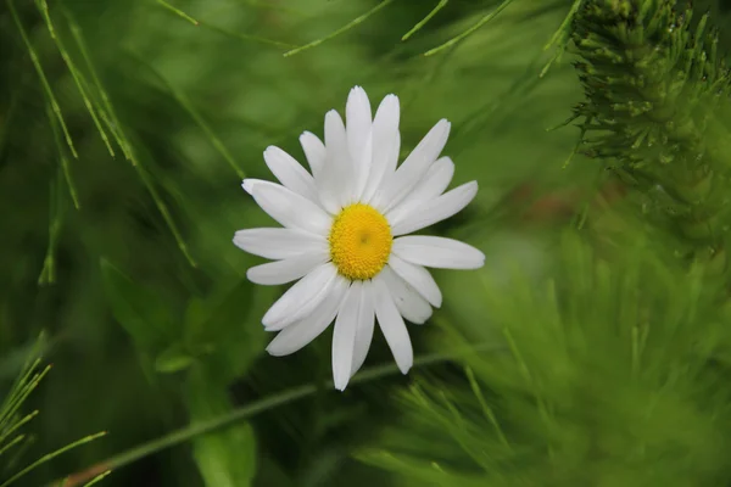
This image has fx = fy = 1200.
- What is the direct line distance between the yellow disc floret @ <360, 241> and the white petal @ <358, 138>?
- 1.9 cm
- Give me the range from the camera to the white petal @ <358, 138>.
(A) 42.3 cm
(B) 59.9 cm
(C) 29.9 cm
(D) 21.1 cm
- D
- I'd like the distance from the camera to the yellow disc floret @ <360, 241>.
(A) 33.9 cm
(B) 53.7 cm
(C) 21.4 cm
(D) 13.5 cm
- C
